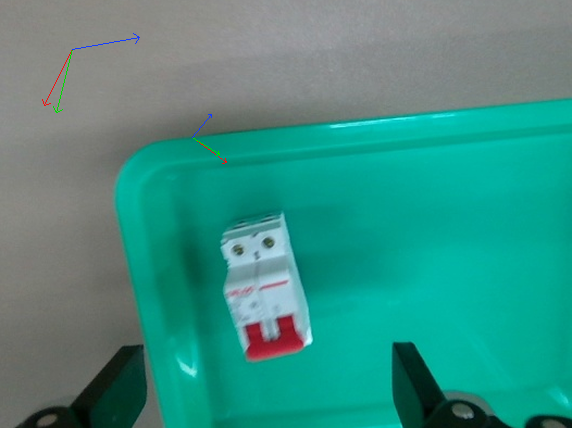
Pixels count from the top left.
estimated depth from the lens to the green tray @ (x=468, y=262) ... 0.291 m
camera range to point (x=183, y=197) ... 0.278 m
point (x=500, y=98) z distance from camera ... 0.258 m
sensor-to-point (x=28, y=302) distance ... 0.303 m
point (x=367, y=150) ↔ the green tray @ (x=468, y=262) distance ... 0.108 m
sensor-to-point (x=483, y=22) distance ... 0.245 m
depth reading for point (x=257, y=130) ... 0.248 m
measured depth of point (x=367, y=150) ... 0.268 m
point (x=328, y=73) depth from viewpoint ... 0.255 m
